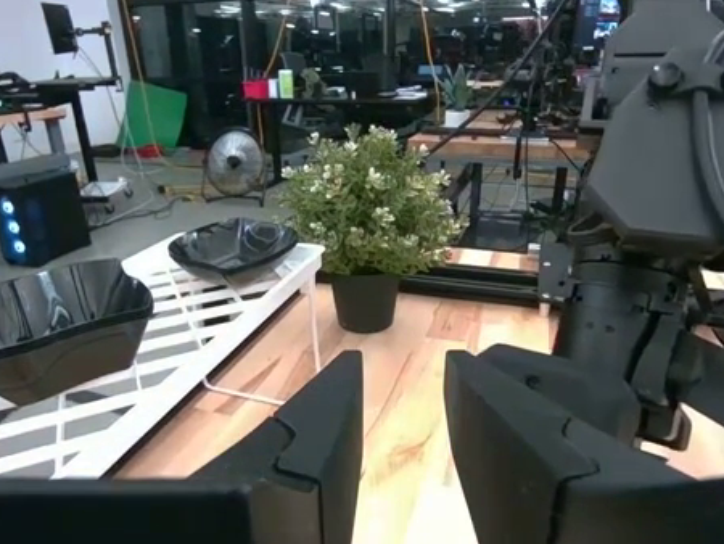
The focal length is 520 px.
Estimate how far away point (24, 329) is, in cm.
27.6
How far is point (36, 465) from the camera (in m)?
0.21
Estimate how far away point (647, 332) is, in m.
0.24
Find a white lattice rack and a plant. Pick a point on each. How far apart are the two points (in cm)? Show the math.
White lattice rack: pixel (63, 436), depth ≈ 22.5 cm
Plant: pixel (361, 195), depth ≈ 50.5 cm
Difference across the image ≈ 20.2 cm
Depth difference = 50.5 − 22.5 = 28.0 cm
Distance = √(difference across the image² + depth difference²) = √(20.2² + 28.0²) = 34.5 cm
